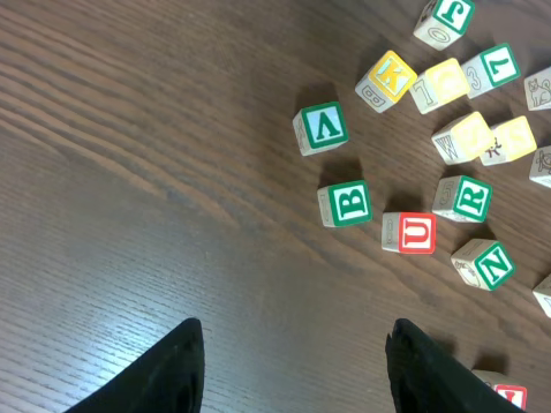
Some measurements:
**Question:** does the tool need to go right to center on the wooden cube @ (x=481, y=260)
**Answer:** yes

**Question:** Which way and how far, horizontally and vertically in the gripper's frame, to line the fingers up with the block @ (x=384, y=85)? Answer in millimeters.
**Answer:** The in-plane displacement from the gripper axis to the block @ (x=384, y=85) amounts to 68 mm to the right and 31 mm up.

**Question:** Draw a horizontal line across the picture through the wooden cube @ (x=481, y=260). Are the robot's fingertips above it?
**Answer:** No.

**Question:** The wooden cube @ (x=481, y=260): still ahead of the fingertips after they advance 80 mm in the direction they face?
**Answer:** yes

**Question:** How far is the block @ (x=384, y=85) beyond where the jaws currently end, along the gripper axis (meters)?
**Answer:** Close to 0.220 m.

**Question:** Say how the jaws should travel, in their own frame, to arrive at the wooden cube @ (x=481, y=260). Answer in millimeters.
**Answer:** It's 147 mm to the right, 92 mm down and 173 mm forward in the gripper's frame.

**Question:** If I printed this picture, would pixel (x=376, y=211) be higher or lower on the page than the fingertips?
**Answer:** Pixel (x=376, y=211) is higher in the picture.

